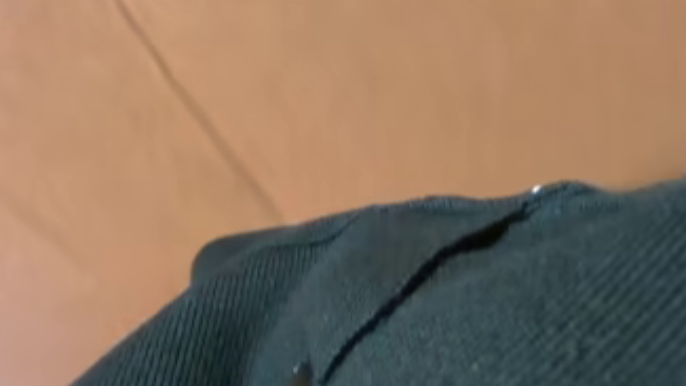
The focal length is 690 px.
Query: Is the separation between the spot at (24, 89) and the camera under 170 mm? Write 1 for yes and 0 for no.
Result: 0
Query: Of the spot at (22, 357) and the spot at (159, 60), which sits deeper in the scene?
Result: The spot at (22, 357)
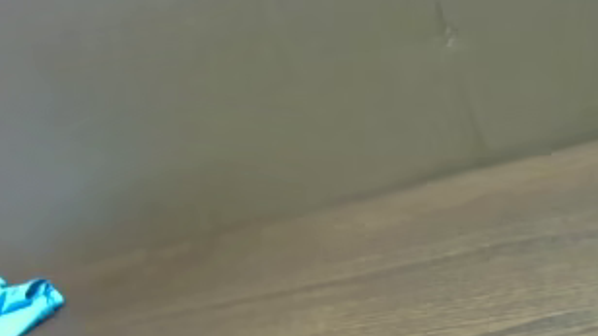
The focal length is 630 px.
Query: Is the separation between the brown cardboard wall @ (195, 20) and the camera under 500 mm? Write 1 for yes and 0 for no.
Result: 0
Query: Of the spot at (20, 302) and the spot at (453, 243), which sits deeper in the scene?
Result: The spot at (20, 302)
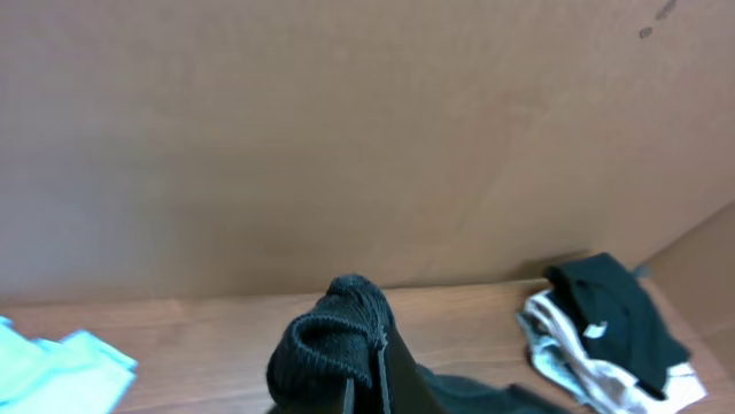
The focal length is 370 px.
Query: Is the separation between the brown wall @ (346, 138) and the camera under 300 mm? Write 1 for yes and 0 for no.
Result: 0
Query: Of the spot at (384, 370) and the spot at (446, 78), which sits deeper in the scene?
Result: The spot at (446, 78)
